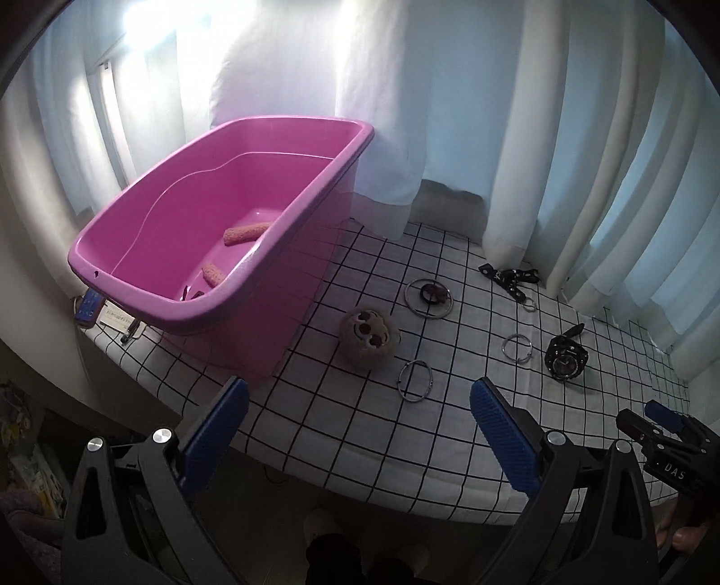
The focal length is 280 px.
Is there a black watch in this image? yes
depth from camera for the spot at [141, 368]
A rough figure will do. 279mm
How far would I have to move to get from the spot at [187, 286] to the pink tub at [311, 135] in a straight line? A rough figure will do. 294mm
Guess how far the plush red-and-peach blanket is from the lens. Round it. no plush red-and-peach blanket in this image
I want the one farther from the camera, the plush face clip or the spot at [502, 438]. the plush face clip
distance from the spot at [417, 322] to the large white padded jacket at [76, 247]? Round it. not visible
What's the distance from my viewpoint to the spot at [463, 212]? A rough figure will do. 451mm
